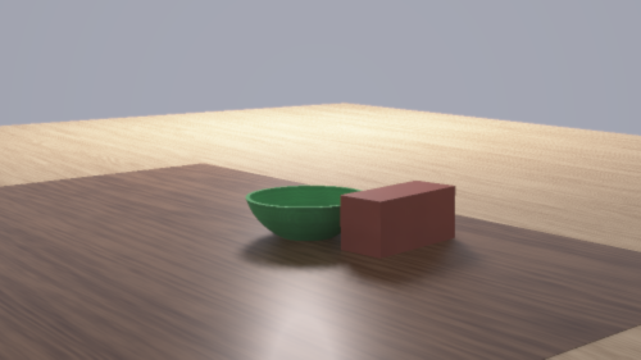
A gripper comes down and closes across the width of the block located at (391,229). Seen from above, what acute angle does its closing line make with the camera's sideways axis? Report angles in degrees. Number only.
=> 45
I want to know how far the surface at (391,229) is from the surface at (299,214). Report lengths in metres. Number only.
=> 0.07
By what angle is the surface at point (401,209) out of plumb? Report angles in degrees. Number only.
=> 0
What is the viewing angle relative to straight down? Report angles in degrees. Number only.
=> 81
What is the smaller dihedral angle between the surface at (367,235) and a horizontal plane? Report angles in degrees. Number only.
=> 90
